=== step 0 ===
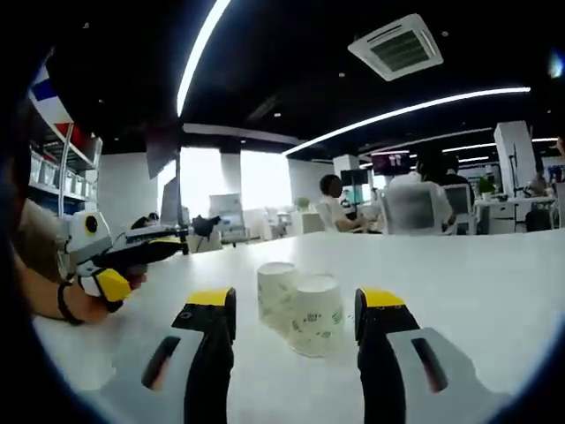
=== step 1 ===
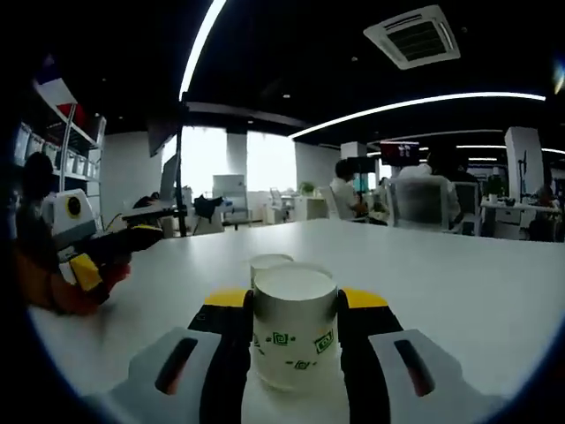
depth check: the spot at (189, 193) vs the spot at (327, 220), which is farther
spot at (189, 193)
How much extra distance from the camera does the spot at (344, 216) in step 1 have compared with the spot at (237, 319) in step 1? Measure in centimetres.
184.0
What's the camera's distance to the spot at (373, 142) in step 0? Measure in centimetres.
532.3
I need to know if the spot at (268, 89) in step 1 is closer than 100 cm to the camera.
nope
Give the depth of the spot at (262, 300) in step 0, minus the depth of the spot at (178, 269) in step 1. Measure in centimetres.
-13.6
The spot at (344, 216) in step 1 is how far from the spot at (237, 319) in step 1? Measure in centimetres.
192.8
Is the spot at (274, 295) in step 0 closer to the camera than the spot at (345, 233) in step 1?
yep
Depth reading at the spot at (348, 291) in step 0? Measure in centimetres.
31.1
